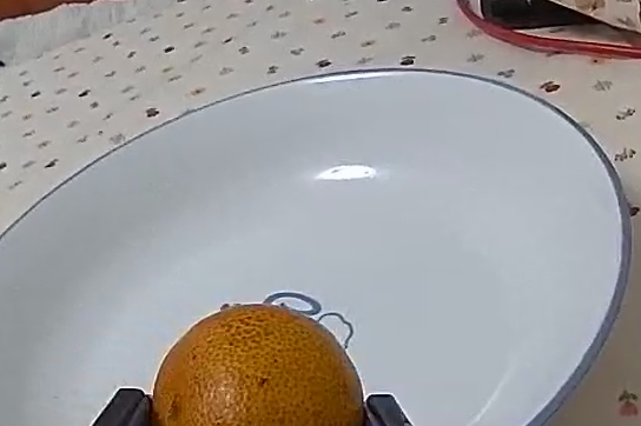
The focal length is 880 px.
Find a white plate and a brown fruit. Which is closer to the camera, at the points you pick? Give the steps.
White plate: pixel (441, 217), depth ≈ 27.5 cm
Brown fruit: pixel (257, 403), depth ≈ 12.1 cm
Depths: 12.1 < 27.5
Closer to the camera: brown fruit
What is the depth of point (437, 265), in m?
0.262
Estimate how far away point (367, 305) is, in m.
0.261
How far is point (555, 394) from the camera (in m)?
0.167
